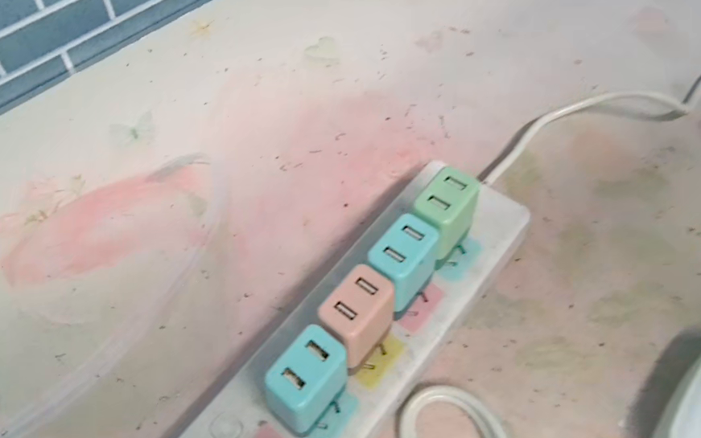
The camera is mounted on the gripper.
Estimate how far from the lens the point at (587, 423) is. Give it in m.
Around 0.332 m.

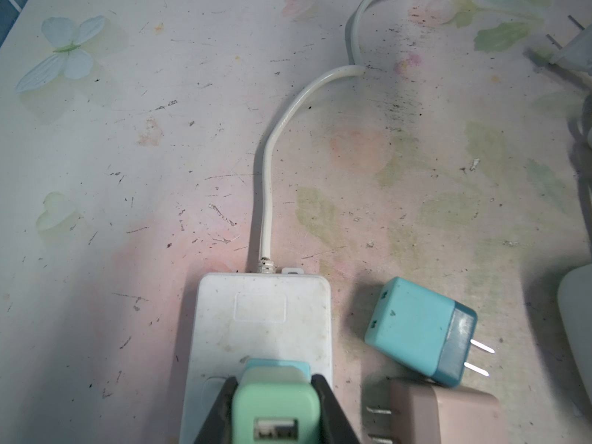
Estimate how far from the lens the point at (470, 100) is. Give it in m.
Around 0.226 m.

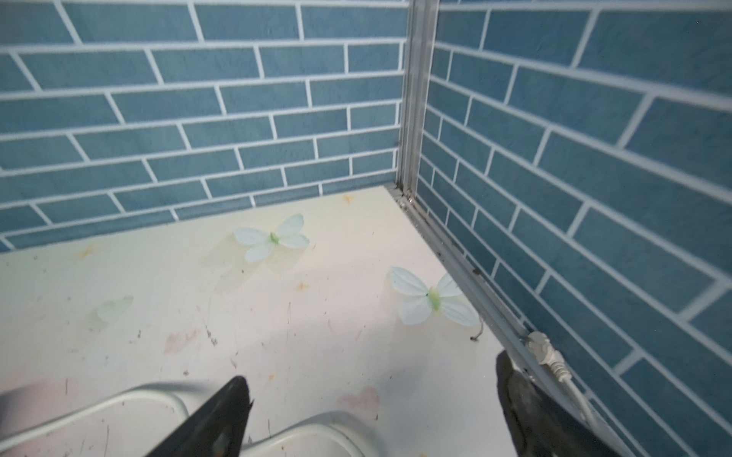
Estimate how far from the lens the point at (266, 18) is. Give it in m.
Around 0.338 m.

